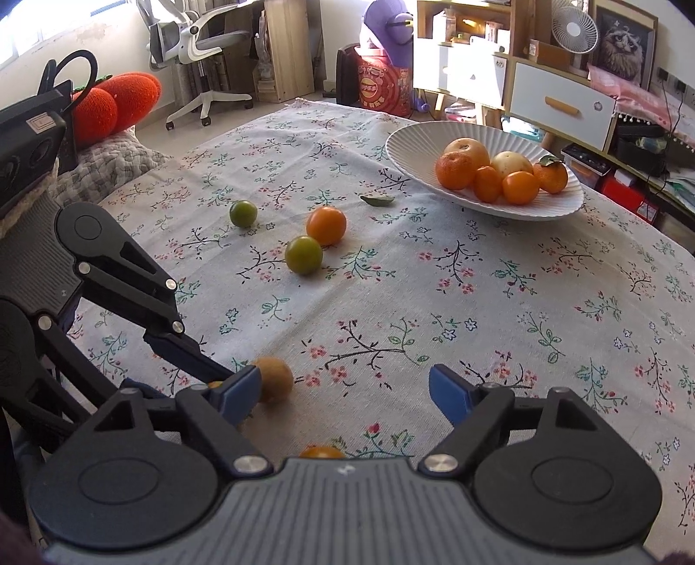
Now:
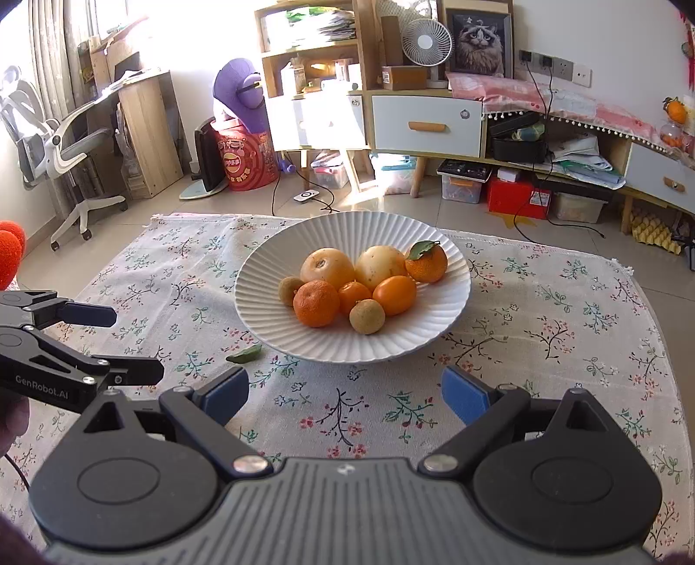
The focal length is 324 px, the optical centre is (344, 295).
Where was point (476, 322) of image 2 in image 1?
[579, 241]
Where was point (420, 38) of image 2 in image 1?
[569, 24]
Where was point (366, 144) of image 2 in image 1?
[501, 105]
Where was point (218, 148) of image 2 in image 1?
[357, 71]
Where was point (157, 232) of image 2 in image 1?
[300, 110]
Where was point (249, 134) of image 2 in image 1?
[391, 66]
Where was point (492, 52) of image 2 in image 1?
[633, 60]
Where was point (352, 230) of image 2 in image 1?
[489, 141]
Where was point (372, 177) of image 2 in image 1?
hidden
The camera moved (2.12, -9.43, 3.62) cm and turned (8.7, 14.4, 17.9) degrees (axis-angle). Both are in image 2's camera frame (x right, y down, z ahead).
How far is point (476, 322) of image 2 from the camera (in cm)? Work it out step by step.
Match in image 1: (579, 241)
Lens distortion: too large to triangulate
Depth ≈ 27.9 cm
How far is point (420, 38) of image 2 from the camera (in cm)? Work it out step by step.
Match in image 1: (569, 24)
Lens distortion: too large to triangulate
Depth ≈ 80.8 cm
